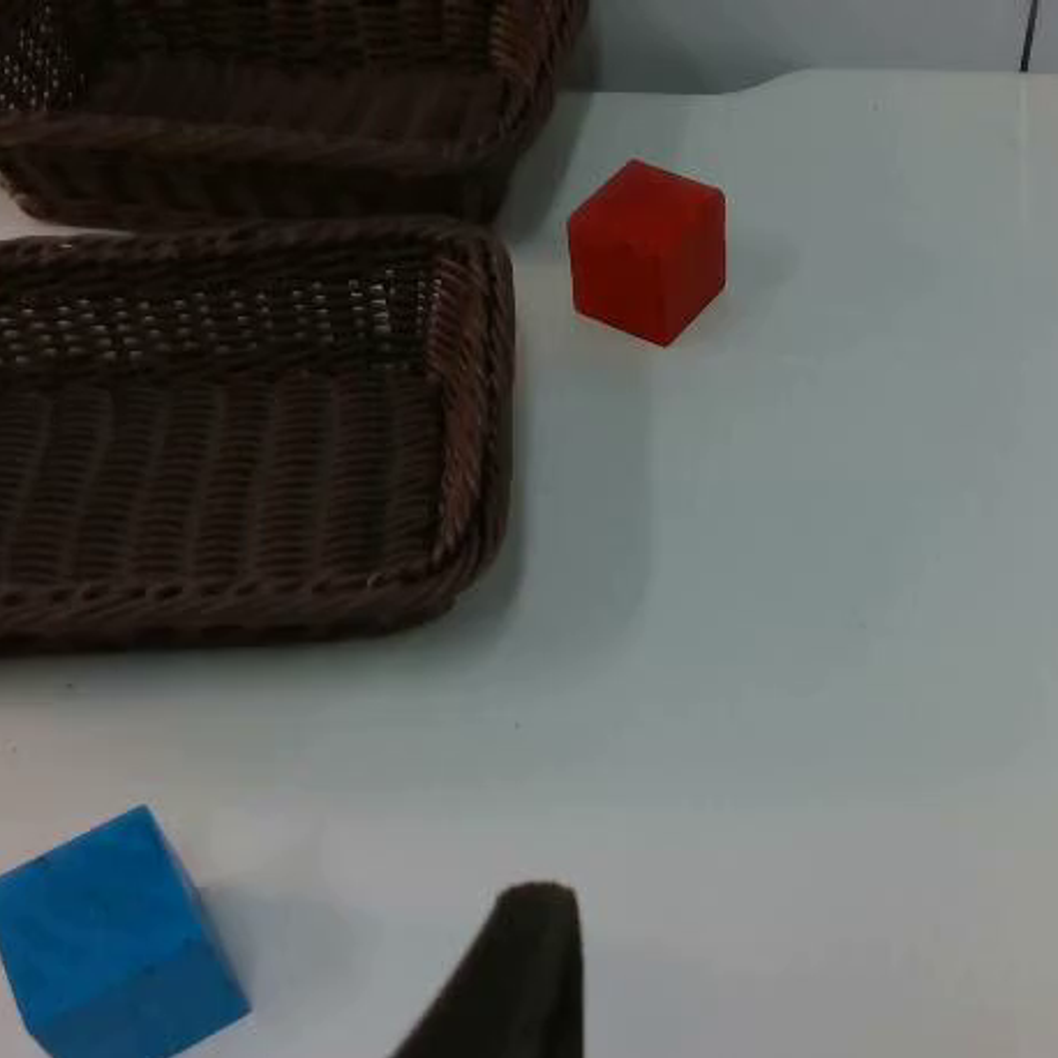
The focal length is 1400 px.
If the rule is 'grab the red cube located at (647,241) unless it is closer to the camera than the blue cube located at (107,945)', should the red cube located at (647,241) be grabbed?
yes
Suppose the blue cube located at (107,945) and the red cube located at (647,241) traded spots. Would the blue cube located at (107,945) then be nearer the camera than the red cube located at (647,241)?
no
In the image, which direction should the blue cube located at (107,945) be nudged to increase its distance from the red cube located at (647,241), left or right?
left
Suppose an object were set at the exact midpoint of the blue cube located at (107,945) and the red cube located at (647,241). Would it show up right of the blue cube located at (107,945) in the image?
yes
